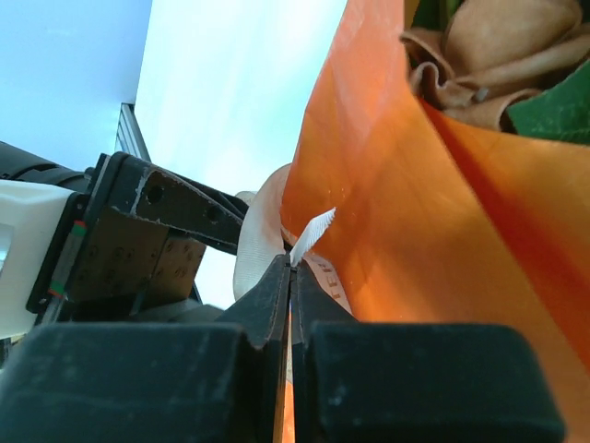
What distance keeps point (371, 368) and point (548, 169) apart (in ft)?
0.21

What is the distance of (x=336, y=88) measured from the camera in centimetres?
15.5

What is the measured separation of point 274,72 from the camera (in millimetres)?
286

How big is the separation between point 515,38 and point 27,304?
6.84 inches

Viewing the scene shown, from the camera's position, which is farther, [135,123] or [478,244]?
[135,123]

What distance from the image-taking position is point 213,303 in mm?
423

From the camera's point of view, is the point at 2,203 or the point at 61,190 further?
the point at 61,190

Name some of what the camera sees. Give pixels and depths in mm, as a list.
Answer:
- short frayed ribbon (313,229): 134 mm
- rust-brown bloom (479,51): 79 mm
- green leaf (562,111): 66 mm

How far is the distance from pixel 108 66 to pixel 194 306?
57.9cm

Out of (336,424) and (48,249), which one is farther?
(48,249)

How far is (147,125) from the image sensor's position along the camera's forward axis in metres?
0.56

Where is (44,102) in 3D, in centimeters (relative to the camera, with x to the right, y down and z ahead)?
(-43.4, -20.3, 61.6)

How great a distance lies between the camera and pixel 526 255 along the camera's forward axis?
87 mm

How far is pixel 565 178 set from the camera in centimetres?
7.0

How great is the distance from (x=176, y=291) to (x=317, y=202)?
95 millimetres

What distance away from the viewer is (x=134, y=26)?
0.58m

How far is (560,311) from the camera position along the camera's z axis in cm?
8.5

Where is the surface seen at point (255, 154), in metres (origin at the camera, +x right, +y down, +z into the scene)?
(-0.036, -0.058, 0.318)
